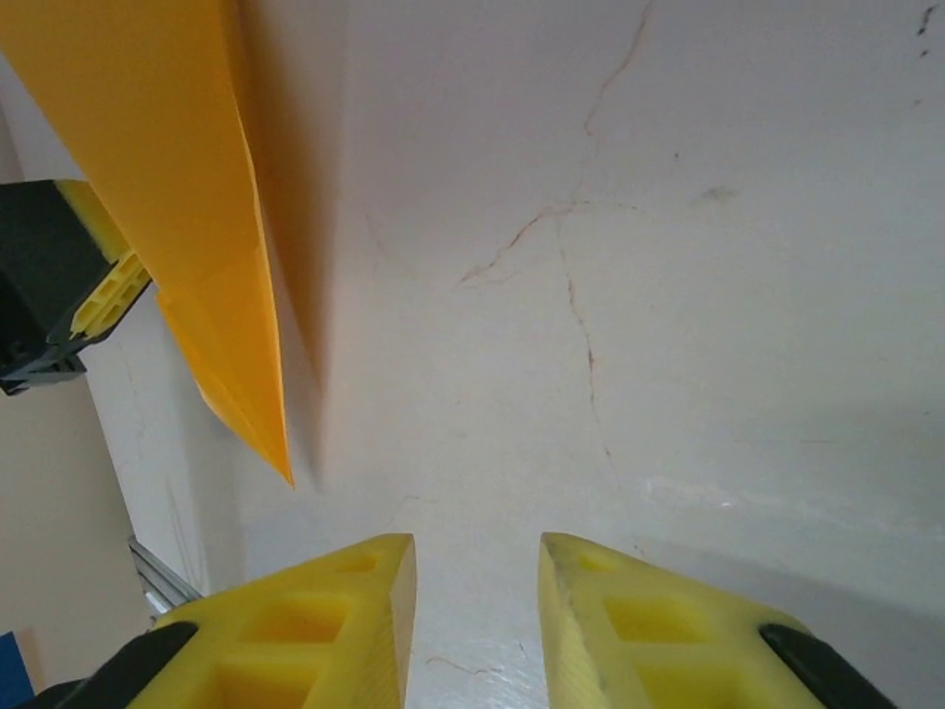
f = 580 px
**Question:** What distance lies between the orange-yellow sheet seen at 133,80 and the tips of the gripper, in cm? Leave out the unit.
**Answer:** 19.1

